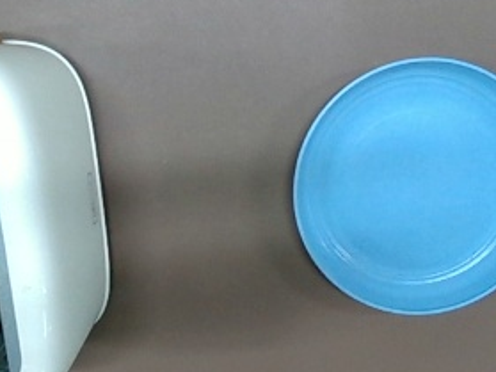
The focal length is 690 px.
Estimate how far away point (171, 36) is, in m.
0.520
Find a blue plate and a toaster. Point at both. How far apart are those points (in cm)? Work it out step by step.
Blue plate: at (424, 184), depth ~ 53.9 cm
Toaster: at (45, 177), depth ~ 39.1 cm
Difference in the image plane ~ 25.3 cm
Depth difference = 53.9 - 39.1 = 14.8 cm
Distance = sqrt(difference in the image plane**2 + depth difference**2) = sqrt(25.3**2 + 14.8**2) = 29.3 cm
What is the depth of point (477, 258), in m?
0.547
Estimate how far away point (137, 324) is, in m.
0.558
